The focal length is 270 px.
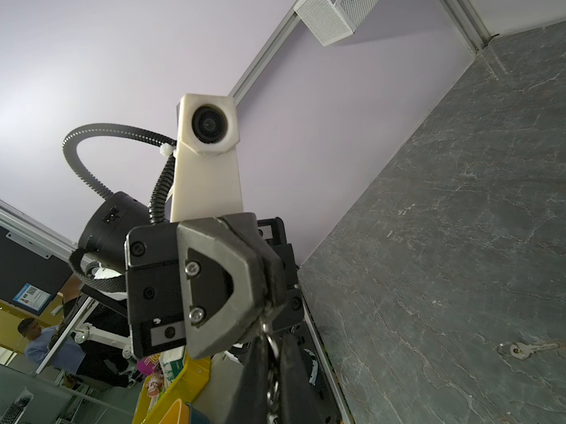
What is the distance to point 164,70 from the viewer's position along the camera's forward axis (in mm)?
564

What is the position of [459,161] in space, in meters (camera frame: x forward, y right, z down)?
(0.504, 0.325, -0.088)

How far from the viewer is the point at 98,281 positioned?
206 mm

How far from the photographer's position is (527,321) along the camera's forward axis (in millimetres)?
312

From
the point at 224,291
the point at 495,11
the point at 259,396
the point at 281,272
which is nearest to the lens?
the point at 259,396

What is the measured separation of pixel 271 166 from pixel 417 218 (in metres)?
0.346

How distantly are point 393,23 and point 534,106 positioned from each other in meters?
0.350

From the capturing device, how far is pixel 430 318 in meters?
0.394

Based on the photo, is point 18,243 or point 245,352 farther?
point 18,243

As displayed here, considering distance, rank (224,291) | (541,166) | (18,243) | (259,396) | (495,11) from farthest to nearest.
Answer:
(18,243) → (495,11) → (541,166) → (224,291) → (259,396)

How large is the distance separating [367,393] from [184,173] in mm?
405

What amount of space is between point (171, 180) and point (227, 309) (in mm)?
118

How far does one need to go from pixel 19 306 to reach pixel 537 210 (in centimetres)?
112.0

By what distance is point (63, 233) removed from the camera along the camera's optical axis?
635mm

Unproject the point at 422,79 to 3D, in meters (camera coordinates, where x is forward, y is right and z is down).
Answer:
(0.683, 0.355, -0.318)

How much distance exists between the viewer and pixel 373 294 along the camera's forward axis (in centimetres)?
49.2

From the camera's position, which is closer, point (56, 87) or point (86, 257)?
point (86, 257)

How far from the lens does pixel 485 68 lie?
588 millimetres

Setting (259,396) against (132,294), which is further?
(132,294)

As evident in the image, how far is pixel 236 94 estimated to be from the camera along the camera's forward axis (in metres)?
0.590

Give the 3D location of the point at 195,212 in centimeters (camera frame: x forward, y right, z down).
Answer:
(17.2, -5.7, 0.0)

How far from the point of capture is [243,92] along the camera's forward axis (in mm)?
589
